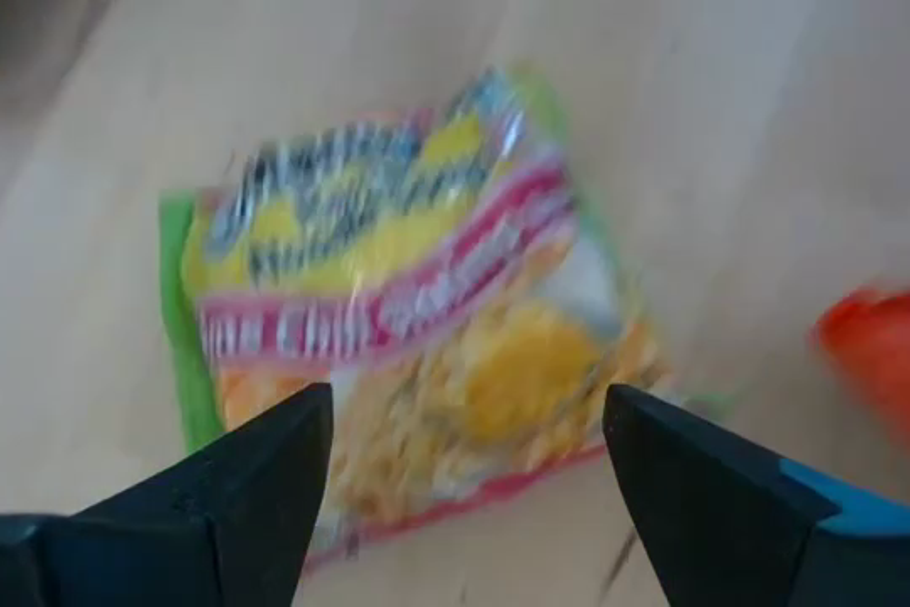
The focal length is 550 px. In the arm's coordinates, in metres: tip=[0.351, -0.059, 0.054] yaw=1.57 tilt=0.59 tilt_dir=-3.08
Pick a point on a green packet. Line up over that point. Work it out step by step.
Green packet: pixel (413, 338)
Where the gripper would land: (461, 412)
Error right in the picture: about -0.012 m
Error up in the picture: about 0.018 m
Picture right, in the arm's axes = (cos(yaw), sin(yaw)) = (cos(1.57), sin(1.57)) = (0.001, 1.000)
Picture up, in the arm's axes = (-sin(yaw), cos(yaw)) = (-1.000, 0.001)
Move = error right * picture right + error up * picture up = -0.012 * (0.001, 1.000) + 0.018 * (-1.000, 0.001) = (-0.018, -0.012) m
Goal = tip + move = (0.351, -0.059) + (-0.018, -0.012) = (0.333, -0.071) m
Length of the move = sqrt((-0.018)^2 + (-0.012)^2) = 0.022 m
Already lined up (within 0.02 m)? 0.022 >= 0.02, so no
